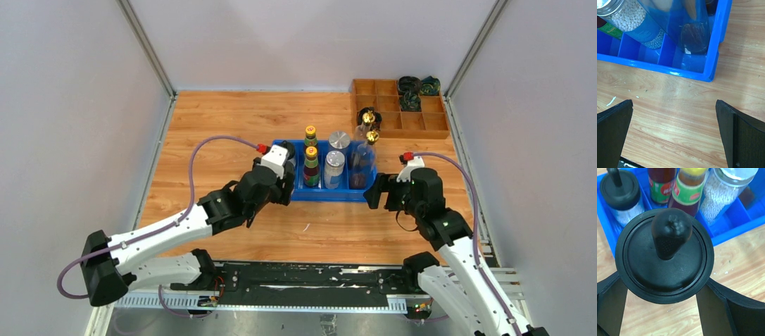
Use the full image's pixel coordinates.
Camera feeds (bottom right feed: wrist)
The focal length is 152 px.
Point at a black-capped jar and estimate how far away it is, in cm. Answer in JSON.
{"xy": [664, 255], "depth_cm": 7.6}
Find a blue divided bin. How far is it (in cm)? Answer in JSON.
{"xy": [756, 213], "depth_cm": 34.8}
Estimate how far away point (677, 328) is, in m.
0.299
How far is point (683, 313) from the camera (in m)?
0.305
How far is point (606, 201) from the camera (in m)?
0.234
